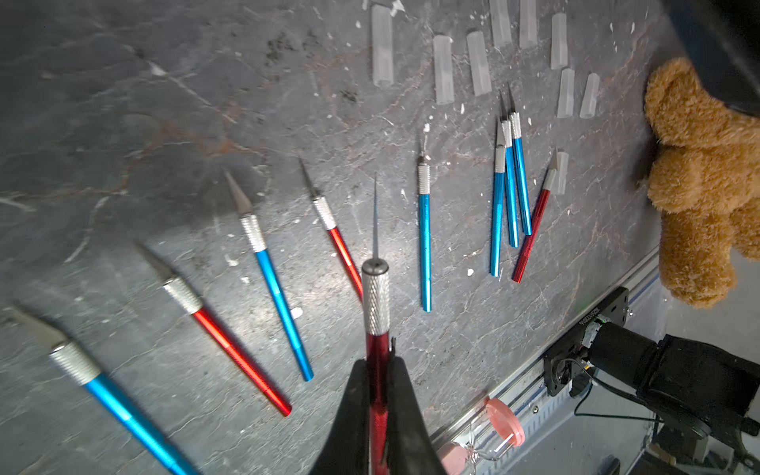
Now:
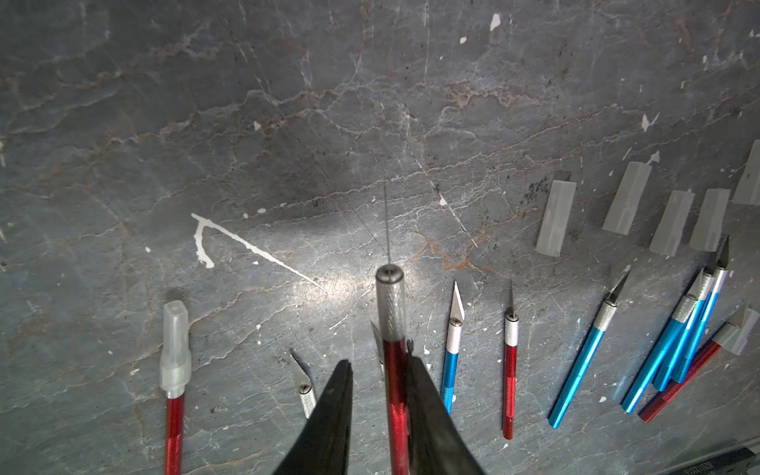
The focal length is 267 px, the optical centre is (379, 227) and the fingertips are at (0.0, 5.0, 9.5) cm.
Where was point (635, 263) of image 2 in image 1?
[432, 121]
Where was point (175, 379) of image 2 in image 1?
out of view
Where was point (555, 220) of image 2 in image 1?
[318, 81]
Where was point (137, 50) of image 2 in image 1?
out of view
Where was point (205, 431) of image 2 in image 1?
out of view
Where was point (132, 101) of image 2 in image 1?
out of view
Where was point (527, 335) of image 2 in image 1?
[352, 219]
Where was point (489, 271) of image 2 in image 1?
[266, 150]
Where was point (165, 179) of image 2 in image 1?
out of view
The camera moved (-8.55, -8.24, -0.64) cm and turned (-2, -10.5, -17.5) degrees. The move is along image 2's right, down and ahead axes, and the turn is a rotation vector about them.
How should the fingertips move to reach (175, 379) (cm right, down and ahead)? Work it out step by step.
Same point in image 1: out of view, so can't triangulate
Depth by eye ≈ 12.6 cm
Right of the camera ≈ -9.6 cm
Down from the camera ≈ 6.8 cm
From the fingertips = (right, down, depth) - fingertips = (-9.6, 6.8, 12.6) - (0.0, 5.0, 9.5) = (-9.6, 1.8, 3.1) cm
Would closing now pinch that exact spot? no
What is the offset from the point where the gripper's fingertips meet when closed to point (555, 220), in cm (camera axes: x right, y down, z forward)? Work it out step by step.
Same point in image 1: (318, 81)
Lens distortion: small
Without the rotation = (318, 81) rotated by (2, 10.5, 17.5) degrees = (415, 66)
Parallax in y = 66 - 220 = -154 px
Pixels from centre = 66 - 227 = -161 px
Depth = (focal length × move down - pixels from centre × move ahead) / parallax = (267 × (-8.24) - (-161) × (-0.64)) / (-154) = (-2200.08 - 103.04) / (-154) = -2303.12 / (-154) = 15.0 cm
Right of the camera = (x - centre x) × depth / focal length = (555 - 379) × 15.0 / 267 = 9.9 cm
Down from the camera = (y - centre y) × depth / focal length = (220 - 227) × 15.0 / 267 = -0.4 cm
From the fingertips = (right, down, depth) - fingertips = (9.9, -0.4, 15.0) - (0.0, 5.0, 9.5) = (9.9, -5.4, 5.5) cm
Would closing now pinch that exact spot? no
